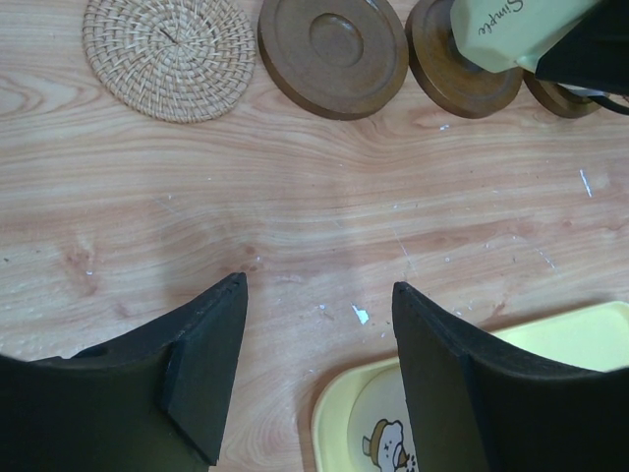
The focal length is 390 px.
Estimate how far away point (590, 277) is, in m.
0.332
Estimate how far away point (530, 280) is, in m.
0.309
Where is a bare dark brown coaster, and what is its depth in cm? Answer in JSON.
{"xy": [555, 98], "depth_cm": 33.0}
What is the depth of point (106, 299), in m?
0.206
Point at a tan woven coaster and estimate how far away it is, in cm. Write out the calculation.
Location: (175, 58)
Opposite edges: (88, 61), (254, 61)
Span in the image = 254 - 88 = 166 px
Actual span: about 9.4 cm
Depth = focal length * actual span / span in the image = 390 * 9.4 / 166 = 22.1 cm
